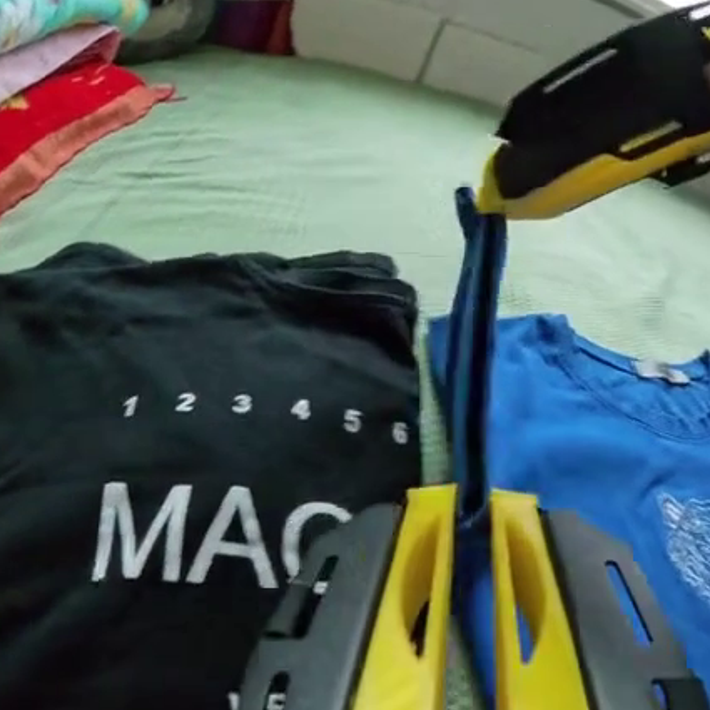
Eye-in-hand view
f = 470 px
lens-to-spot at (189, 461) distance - 21.9 cm
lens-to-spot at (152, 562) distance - 18.4 cm
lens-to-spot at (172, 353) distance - 27.4 cm
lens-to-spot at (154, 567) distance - 18.2 cm
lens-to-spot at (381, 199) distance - 60.9 cm
